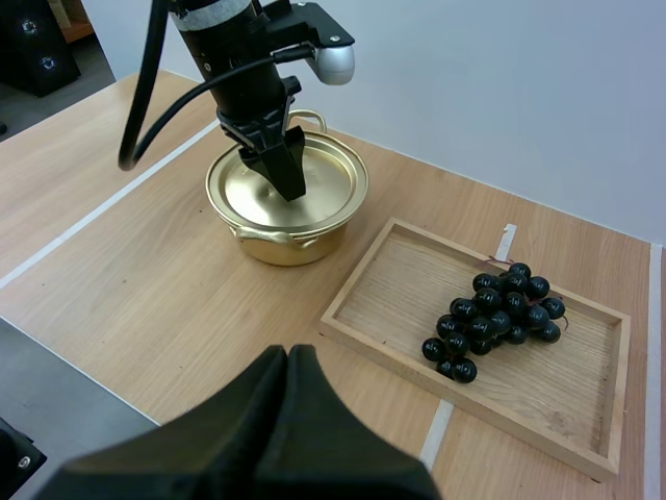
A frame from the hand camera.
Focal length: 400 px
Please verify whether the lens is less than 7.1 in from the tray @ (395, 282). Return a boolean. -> false
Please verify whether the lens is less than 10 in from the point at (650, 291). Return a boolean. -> false
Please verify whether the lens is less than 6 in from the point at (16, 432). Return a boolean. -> false
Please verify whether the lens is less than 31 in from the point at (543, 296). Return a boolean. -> true
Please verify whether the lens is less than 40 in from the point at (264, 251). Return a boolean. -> true
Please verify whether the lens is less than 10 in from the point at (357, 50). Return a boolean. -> false
